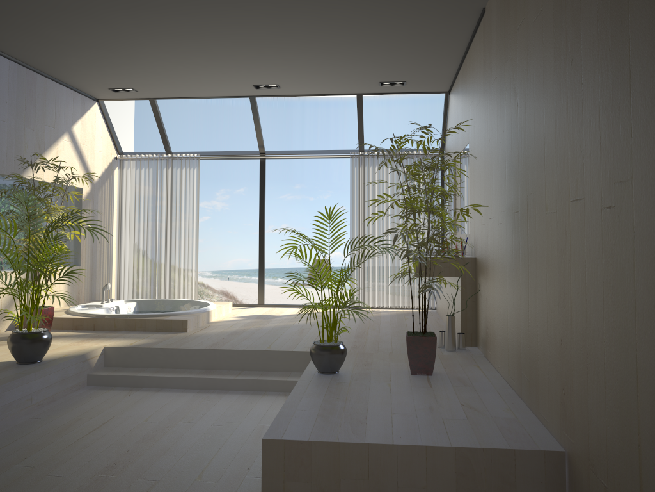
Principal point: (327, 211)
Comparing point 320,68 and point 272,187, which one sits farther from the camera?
point 272,187

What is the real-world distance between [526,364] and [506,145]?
1390mm

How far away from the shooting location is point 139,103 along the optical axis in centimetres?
1668

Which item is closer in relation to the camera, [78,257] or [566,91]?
[566,91]

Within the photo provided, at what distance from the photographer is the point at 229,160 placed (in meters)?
17.8

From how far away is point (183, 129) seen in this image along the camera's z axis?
17353 millimetres

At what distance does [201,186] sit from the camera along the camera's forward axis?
1749 centimetres

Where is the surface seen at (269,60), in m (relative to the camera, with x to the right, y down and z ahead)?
(-0.59, -1.55, 5.81)

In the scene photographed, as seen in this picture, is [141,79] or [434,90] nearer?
[141,79]

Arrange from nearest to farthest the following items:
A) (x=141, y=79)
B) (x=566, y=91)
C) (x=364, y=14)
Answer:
1. (x=566, y=91)
2. (x=364, y=14)
3. (x=141, y=79)

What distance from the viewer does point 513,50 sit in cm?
350

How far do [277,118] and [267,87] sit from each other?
11451 millimetres

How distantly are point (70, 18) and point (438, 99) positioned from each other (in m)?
14.2

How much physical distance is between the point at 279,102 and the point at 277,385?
578 inches

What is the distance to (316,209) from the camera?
59.4ft

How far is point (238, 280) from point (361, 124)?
37.0ft

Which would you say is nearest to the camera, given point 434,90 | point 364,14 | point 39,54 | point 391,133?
point 364,14

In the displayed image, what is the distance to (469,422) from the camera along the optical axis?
2.86 m

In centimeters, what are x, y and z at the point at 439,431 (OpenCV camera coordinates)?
(54, 105, 272)

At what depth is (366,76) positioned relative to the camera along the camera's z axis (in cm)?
636

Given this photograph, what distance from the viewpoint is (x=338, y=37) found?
16.9 ft

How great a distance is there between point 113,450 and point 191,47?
12.1 feet

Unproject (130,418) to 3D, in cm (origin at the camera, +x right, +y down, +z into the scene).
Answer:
(-131, 136, 375)
